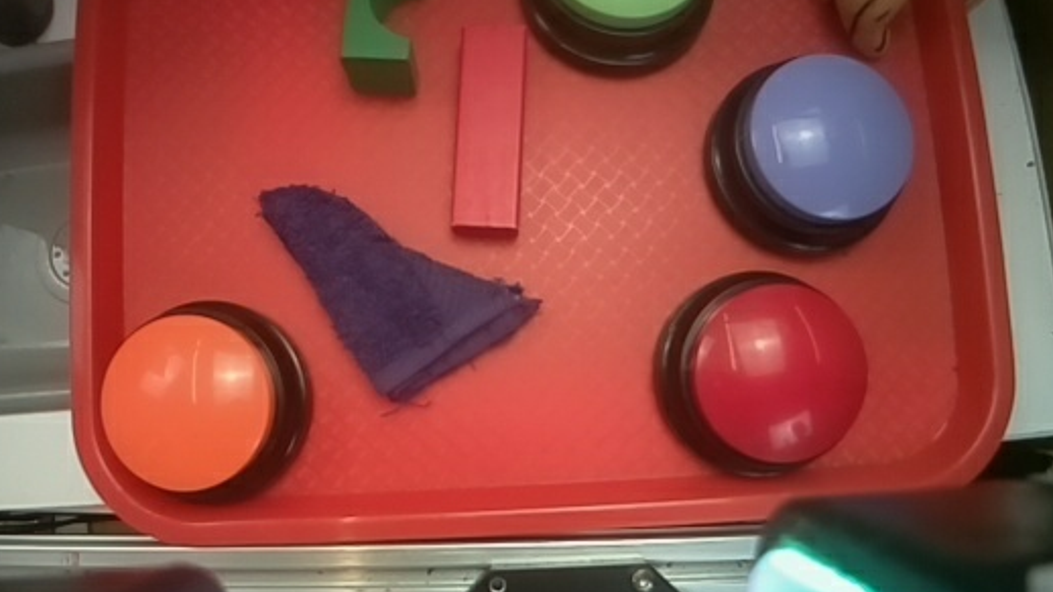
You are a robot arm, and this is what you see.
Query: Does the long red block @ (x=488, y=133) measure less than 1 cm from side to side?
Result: no
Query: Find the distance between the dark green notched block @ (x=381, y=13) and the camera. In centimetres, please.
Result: roughly 29.2 cm
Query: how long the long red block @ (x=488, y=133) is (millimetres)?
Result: roughly 92 mm
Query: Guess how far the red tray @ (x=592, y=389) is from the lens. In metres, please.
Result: roughly 0.291 m
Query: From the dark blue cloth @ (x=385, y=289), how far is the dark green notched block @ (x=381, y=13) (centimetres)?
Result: roughly 12.5 cm
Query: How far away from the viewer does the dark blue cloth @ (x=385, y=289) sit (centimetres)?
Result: roughly 28.5 cm
